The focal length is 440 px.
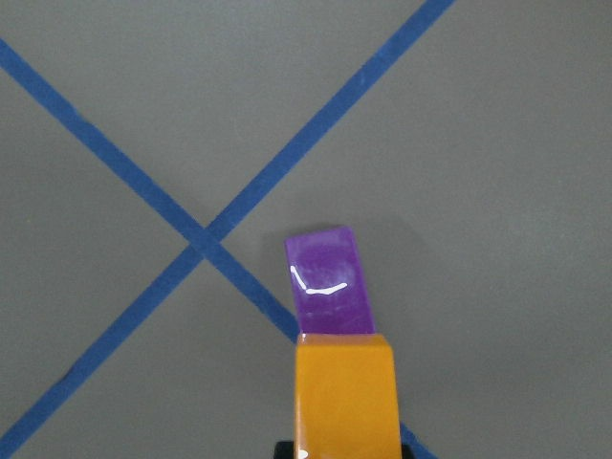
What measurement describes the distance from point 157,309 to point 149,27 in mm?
135

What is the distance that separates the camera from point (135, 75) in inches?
8.26

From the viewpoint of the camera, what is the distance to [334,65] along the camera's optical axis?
210 millimetres

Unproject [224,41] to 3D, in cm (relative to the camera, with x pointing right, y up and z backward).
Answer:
(-3.9, 8.8, -20.9)

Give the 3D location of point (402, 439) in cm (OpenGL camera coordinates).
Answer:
(4.7, -10.4, -21.8)

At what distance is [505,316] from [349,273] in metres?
0.085

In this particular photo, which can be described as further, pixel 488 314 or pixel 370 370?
pixel 488 314

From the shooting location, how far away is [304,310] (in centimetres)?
19.1

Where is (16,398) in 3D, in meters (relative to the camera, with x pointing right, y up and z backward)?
(-0.143, -0.084, -0.217)

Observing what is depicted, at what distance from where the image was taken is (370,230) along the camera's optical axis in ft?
0.700

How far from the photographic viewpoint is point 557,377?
8.52 inches

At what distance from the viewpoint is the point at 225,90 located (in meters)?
0.210

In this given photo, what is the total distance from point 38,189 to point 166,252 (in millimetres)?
68

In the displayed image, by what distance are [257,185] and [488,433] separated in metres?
0.167

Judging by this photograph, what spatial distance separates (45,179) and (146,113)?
2.30 inches

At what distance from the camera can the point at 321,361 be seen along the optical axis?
141 millimetres

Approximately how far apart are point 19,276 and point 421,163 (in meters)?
0.202

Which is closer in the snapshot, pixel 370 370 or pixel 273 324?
pixel 370 370

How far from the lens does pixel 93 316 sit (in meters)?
0.215

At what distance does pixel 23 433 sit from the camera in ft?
0.713
